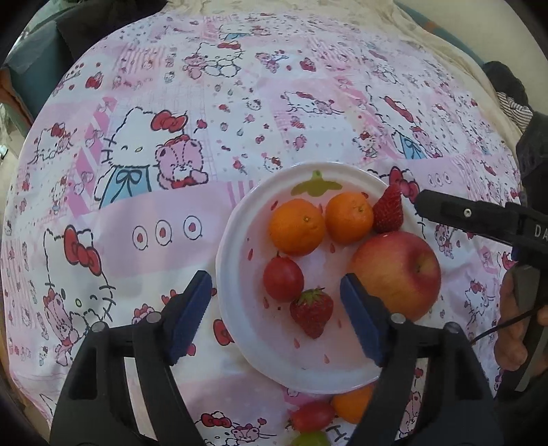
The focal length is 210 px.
nearer item, the spot at pixel x=208, y=62 vs the spot at pixel x=338, y=174	spot at pixel x=338, y=174
depth of the spot at pixel x=236, y=330 (inches)	4.9
the spot at pixel x=377, y=209 depth estimate (inches)	6.8
the spot at pixel x=316, y=146 depth (from camera) (inches)	8.0
the spot at pixel x=207, y=68 depth value (inches)	9.0
depth to the spot at pixel x=197, y=301 (inches)	3.6
